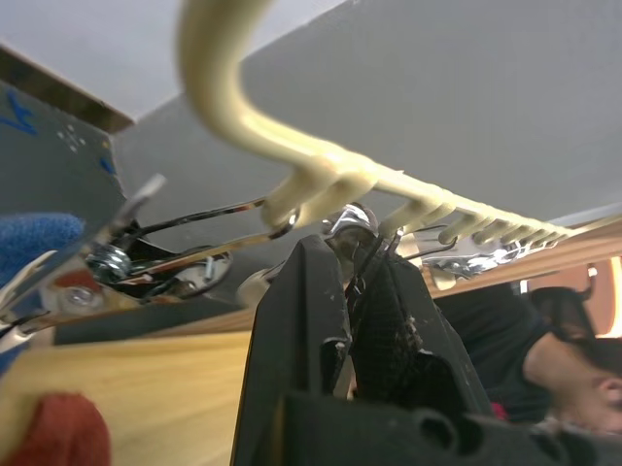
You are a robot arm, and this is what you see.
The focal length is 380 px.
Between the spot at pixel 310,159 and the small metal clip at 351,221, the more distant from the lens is the small metal clip at 351,221.
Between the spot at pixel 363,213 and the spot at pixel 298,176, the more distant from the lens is the spot at pixel 363,213.
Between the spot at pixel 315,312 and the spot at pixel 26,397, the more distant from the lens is the spot at pixel 26,397.
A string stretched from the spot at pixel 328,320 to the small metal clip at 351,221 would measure 36 millimetres.
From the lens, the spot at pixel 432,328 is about 66 millimetres away.
